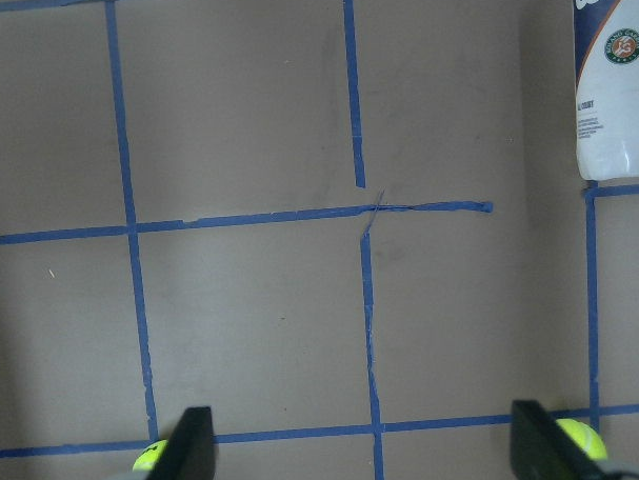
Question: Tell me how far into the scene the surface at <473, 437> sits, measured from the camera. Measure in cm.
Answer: 54.2

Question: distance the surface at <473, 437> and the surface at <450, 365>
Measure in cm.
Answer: 8.7

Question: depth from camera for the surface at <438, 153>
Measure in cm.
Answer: 50.9

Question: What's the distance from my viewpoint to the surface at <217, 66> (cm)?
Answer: 50.1

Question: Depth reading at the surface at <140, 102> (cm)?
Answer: 50.5

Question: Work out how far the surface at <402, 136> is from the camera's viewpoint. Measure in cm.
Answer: 50.7

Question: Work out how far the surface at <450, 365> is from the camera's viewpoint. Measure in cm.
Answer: 53.3

